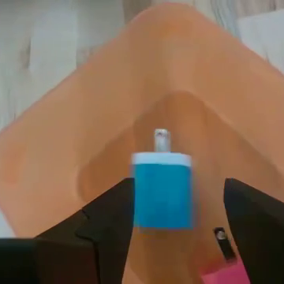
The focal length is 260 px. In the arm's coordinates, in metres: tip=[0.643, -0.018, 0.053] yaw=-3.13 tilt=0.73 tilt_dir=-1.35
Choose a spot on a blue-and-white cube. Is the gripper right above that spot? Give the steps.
Blue-and-white cube: at (162, 189)
Spot straight below the gripper: (186, 196)
Error right in the picture ≈ -0.013 m
Error up in the picture ≈ 0.003 m
Picture right, in the arm's axes = (cos(yaw), sin(yaw)) = (cos(-3.13), sin(-3.13)) = (-1.000, -0.012)
Picture up, in the arm's axes = (-sin(yaw), cos(yaw)) = (0.012, -1.000)
Move = error right × picture right + error up × picture up = -0.013 × (-1.000, -0.012) + 0.003 × (0.012, -1.000) = (0.013, -0.003) m
Goal = tip + move = (0.643, -0.018) + (0.013, -0.003) = (0.656, -0.021) m
Length of the move = √(0.013² + (-0.003)²) = 0.013 m
Lined up (within 0.02 m)? 0.013 < 0.02, so yes
